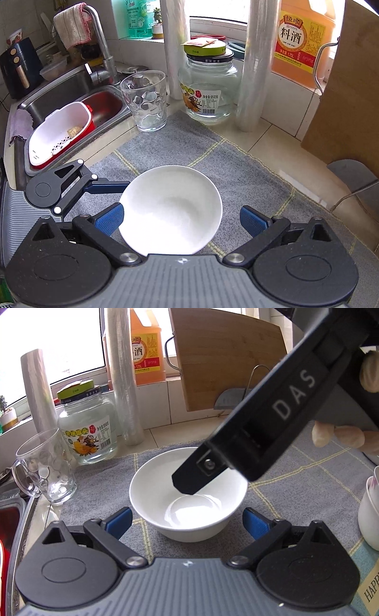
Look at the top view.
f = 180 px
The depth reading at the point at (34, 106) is 58.0 centimetres.
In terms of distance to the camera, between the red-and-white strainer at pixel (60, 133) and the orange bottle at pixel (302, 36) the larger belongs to the red-and-white strainer.
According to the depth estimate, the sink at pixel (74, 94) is 70.6 centimetres from the camera.
